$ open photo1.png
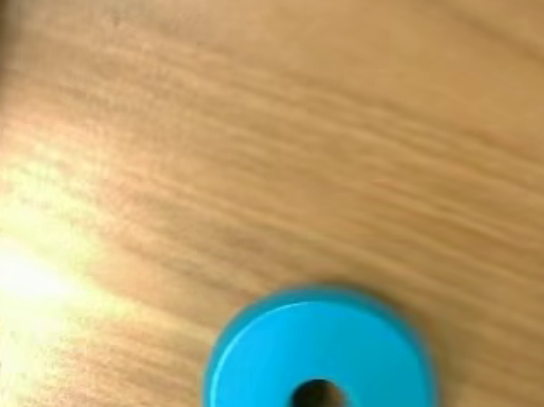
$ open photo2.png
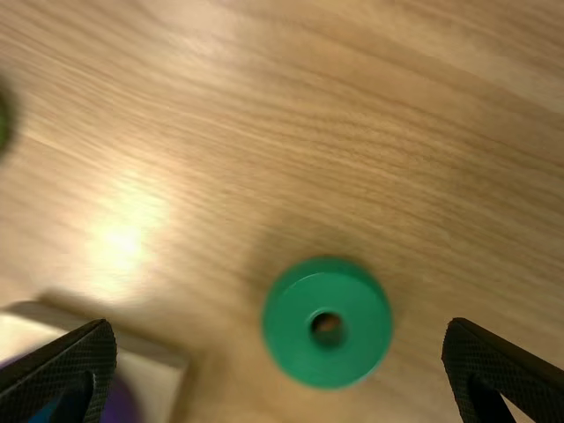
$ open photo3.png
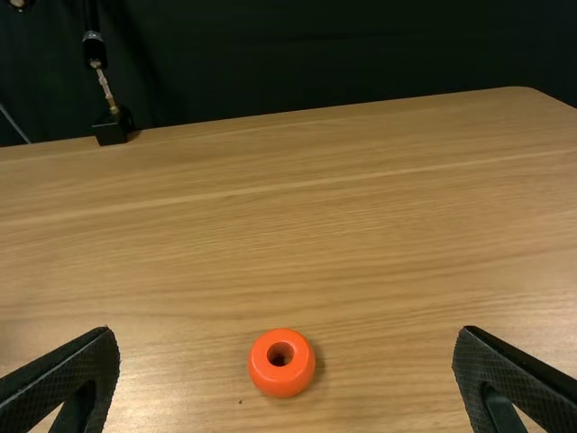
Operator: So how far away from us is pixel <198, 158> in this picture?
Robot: roughly 493mm
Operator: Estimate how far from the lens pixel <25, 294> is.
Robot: roughly 314mm
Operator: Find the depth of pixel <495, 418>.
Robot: roughly 78mm
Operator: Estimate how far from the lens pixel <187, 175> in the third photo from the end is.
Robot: roughly 195mm
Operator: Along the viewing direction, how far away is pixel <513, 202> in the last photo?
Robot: roughly 352mm
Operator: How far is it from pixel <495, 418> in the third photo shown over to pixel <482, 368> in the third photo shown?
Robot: roughly 11mm
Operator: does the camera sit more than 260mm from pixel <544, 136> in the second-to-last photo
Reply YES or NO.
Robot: NO
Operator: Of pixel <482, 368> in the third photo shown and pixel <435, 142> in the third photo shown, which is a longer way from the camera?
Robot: pixel <435, 142> in the third photo shown
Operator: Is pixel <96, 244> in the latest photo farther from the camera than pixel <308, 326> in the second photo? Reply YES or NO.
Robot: YES
